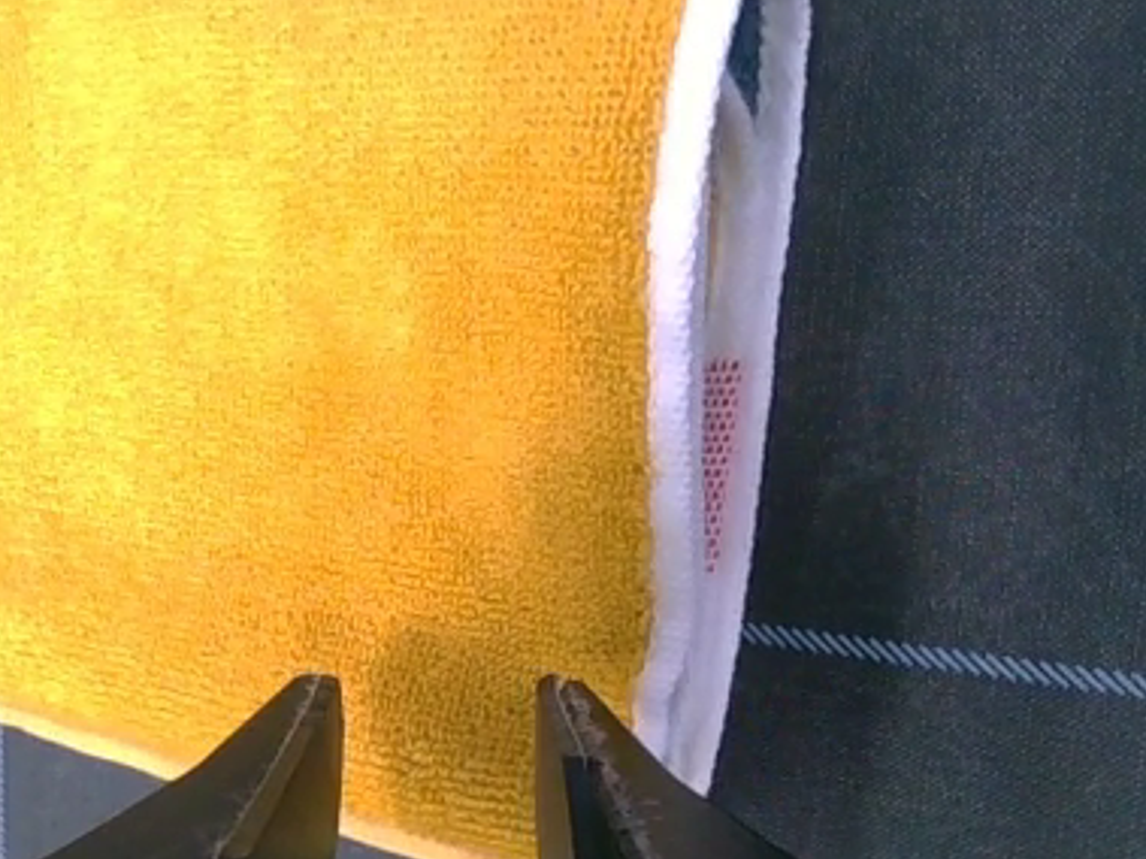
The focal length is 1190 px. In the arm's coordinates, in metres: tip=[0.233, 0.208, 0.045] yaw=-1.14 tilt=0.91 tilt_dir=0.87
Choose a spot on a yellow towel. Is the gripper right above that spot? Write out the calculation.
Yellow towel: at (204, 316)
Where the gripper would land: (472, 702)
Error right in the image ≈ -0.043 m
Error up in the image ≈ 0.053 m
Image right, in the arm's axes = (cos(yaw), sin(yaw)) = (cos(-1.14), sin(-1.14)) = (0.418, -0.909)
Image up, in the arm's axes = (-sin(yaw), cos(yaw)) = (0.909, 0.418)
Move = error right × image right + error up × image up = -0.043 × (0.418, -0.909) + 0.053 × (0.909, 0.418) = (0.030, 0.061) m
Goal = tip + move = (0.233, 0.208) + (0.030, 0.061) = (0.263, 0.269) m
Length of the move = √(0.030² + 0.061²) = 0.068 m
Lined up (within 0.02 m)? 0.068 ≥ 0.02, so no
